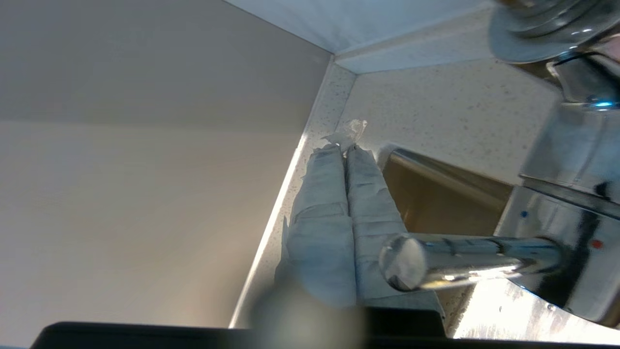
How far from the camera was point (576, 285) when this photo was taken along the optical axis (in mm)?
97

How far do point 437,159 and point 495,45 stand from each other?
0.616ft

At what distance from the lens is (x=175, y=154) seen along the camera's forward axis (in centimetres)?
48.1

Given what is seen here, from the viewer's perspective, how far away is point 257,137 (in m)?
0.51

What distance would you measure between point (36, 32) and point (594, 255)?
22.70 inches

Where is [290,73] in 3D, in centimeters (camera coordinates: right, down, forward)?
(-3.6, -16.4, 50.2)

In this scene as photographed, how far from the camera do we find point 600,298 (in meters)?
0.10

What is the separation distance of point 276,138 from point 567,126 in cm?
44.5

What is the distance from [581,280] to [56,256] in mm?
608

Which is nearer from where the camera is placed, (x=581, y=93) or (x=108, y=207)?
(x=581, y=93)

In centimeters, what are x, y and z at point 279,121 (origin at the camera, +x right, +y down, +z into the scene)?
(-5.5, -8.9, 51.4)

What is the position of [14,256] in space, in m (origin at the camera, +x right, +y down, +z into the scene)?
(-0.437, 0.118, 0.455)

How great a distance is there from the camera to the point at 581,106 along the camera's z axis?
0.10 meters

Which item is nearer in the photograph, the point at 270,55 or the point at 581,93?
the point at 581,93

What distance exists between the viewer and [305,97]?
51.7cm

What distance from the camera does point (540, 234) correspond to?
4.04 inches

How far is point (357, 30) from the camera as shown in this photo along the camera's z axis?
1.174 ft

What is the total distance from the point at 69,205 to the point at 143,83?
212 mm

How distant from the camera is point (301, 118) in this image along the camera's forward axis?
0.52 metres

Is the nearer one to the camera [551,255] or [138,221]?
[551,255]

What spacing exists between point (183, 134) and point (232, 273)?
253 mm
